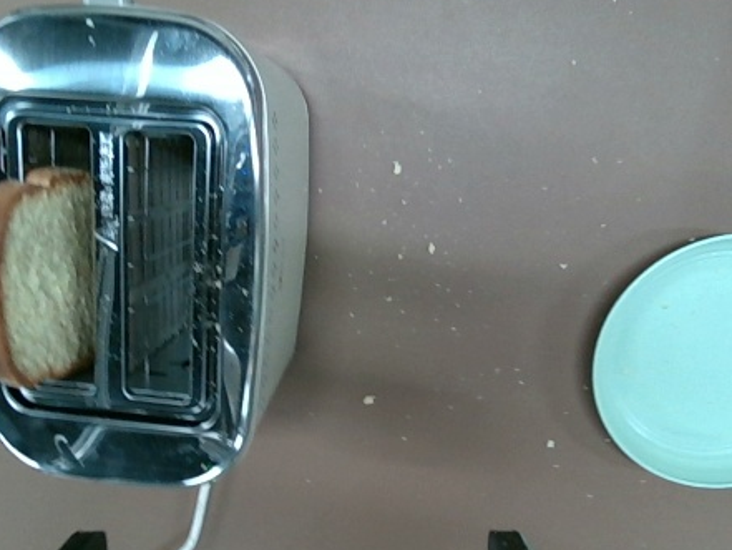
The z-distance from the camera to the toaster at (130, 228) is 32 centimeters.
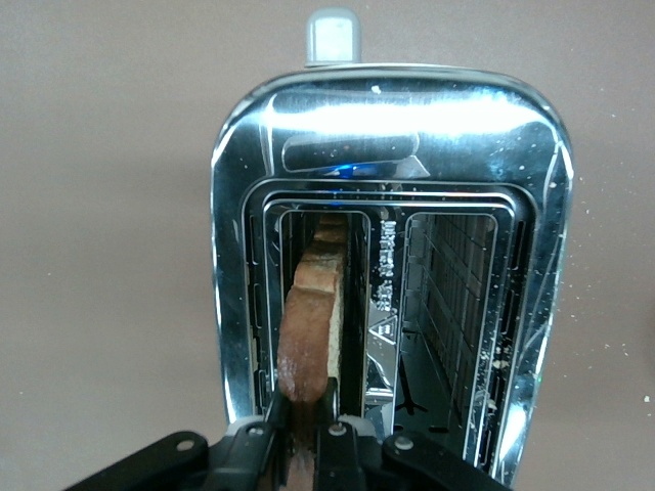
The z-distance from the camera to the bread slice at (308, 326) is 14 centimeters.
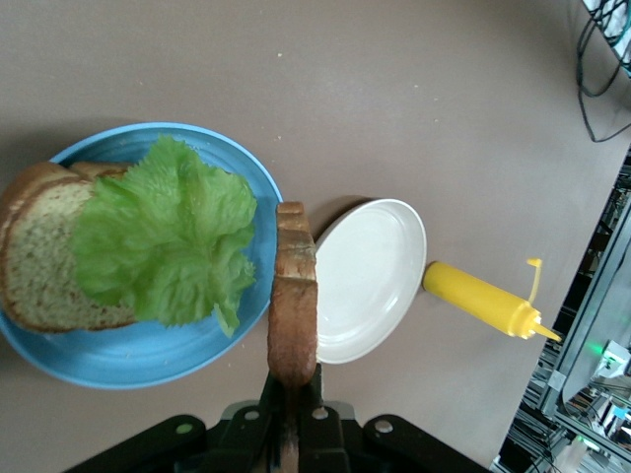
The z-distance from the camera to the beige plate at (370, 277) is 48 centimeters.
